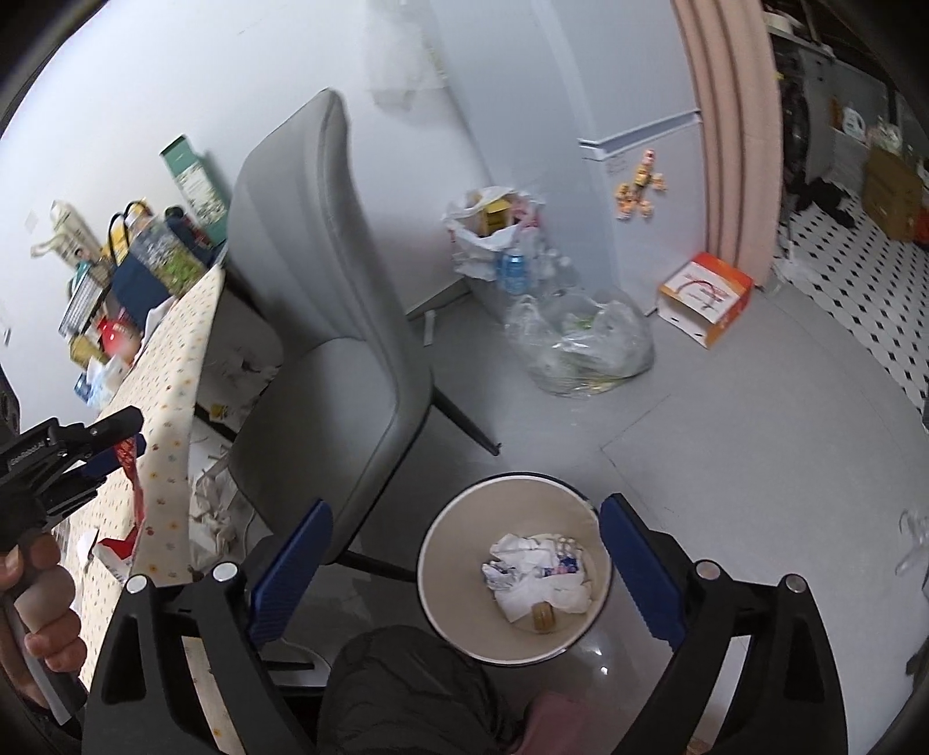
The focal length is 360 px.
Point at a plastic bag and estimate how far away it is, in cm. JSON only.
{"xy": [575, 344], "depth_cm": 81.2}
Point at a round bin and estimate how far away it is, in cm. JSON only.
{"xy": [521, 504], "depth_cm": 50.4}
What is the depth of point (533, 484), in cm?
44.3
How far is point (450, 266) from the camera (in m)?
1.248
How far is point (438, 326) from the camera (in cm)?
132.2
